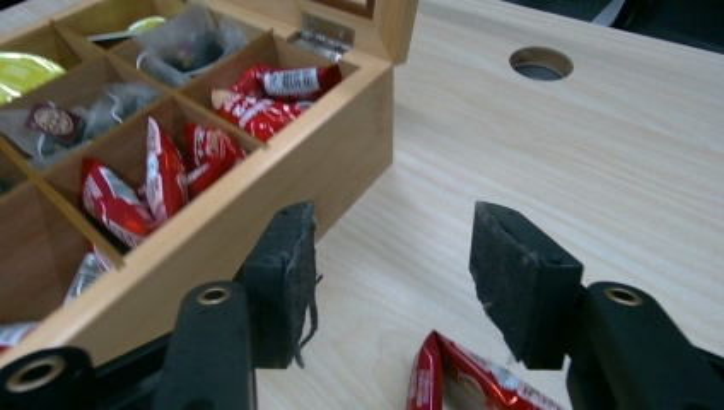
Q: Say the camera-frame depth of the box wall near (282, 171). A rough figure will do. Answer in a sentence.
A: From the look of it, the box wall near (282, 171) is 6 inches from the camera.
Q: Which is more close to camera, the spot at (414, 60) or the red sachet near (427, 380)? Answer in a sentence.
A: The nearer to the camera, of the spot at (414, 60) and the red sachet near (427, 380), is the red sachet near (427, 380).
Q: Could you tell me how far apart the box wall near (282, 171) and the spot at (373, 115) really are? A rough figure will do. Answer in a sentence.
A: In the real scene, the box wall near (282, 171) and the spot at (373, 115) are separated by 3 inches, point to point.
